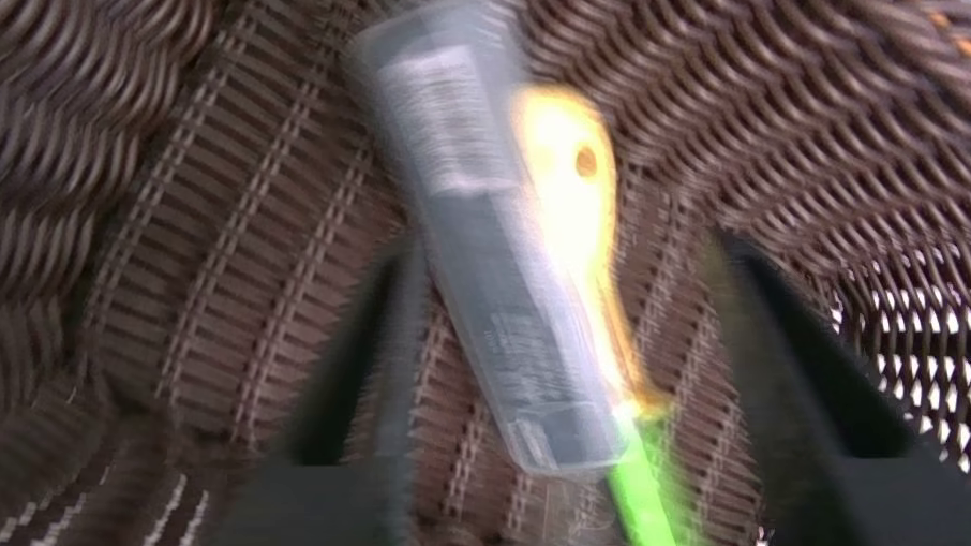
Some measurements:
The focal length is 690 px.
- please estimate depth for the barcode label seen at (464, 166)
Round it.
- approximately 17 cm
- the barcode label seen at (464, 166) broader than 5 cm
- no
